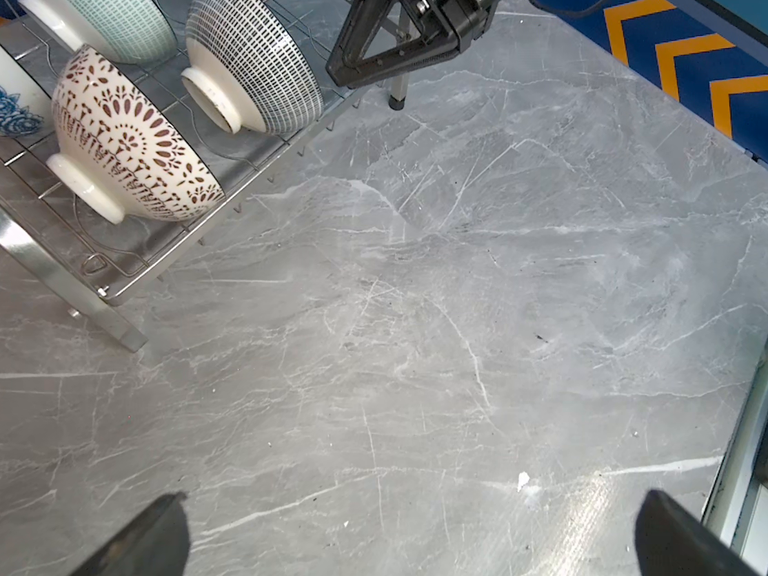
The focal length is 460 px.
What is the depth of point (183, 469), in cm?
29.7
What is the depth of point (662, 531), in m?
0.09
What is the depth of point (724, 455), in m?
0.38
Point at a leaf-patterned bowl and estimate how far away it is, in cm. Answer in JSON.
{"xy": [124, 158], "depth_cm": 25.7}
